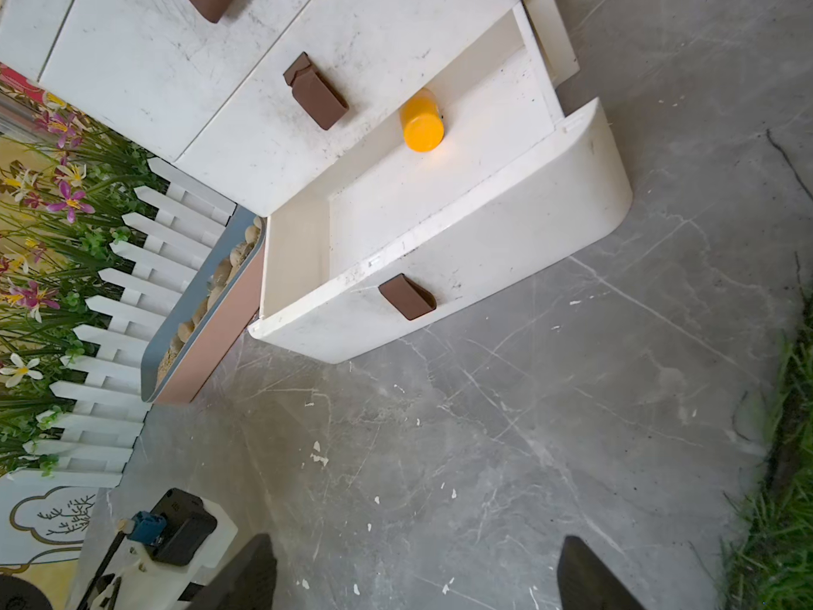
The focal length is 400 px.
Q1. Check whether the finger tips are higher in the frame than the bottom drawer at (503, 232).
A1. No

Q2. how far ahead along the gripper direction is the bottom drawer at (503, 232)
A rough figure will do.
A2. About 16 cm

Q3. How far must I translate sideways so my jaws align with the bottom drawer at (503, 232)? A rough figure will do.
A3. Right by 5 cm

